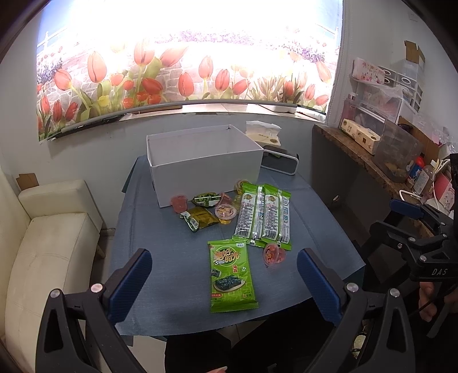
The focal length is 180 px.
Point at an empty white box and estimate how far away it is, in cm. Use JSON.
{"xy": [200, 166], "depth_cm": 39.8}
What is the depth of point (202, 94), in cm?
60.6
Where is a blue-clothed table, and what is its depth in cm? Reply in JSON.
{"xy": [160, 258], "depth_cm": 32.0}
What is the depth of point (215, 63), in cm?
52.7
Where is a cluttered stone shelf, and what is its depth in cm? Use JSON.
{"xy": [369, 162], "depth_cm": 52.0}
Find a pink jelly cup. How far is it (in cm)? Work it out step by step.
Position in the image: (274, 254)
Edge pixels: (274, 243), (274, 264)
Size in the image = 264 - 243 = 21 px
True size ≈ 4.0 cm
Depth = focal length × true size / size in the image = 180 × 4.0 / 21 = 34.3 cm
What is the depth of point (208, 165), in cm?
40.6
